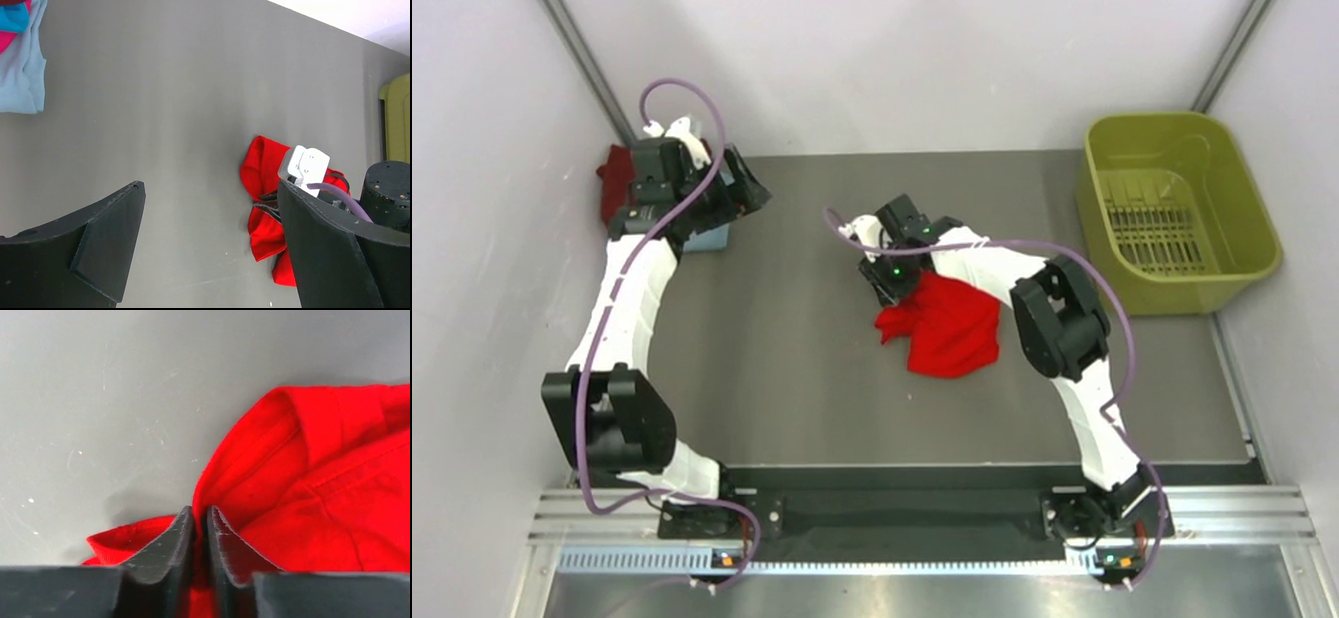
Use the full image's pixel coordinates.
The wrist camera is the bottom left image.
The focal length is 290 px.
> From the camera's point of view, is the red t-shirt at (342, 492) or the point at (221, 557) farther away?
The red t-shirt at (342, 492)
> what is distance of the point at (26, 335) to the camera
~14.2 cm
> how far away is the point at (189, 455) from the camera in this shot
~14.9 cm
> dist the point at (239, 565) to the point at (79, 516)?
~12.2 cm
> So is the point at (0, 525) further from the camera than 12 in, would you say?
No
